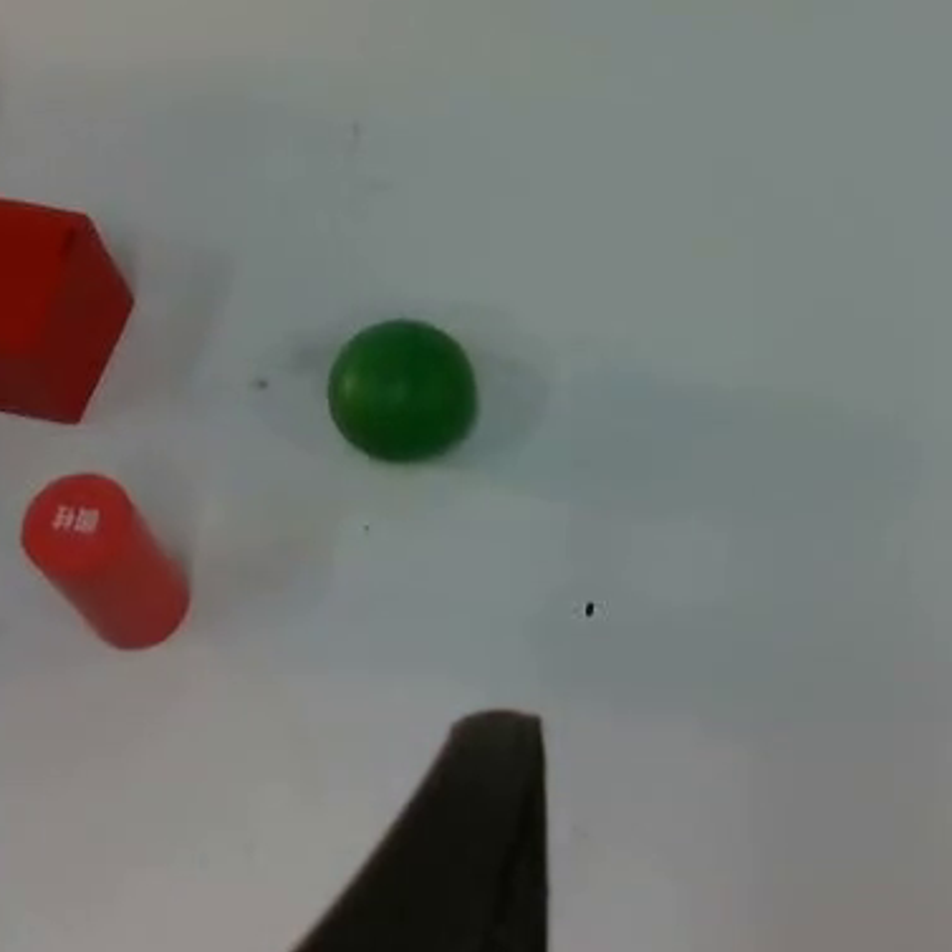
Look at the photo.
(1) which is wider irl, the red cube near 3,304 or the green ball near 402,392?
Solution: red cube
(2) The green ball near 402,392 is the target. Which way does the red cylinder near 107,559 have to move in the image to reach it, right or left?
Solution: right
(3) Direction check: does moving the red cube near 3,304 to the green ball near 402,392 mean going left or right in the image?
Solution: right
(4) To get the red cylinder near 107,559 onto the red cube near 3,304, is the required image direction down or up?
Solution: up
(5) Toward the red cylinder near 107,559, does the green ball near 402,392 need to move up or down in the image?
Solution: down
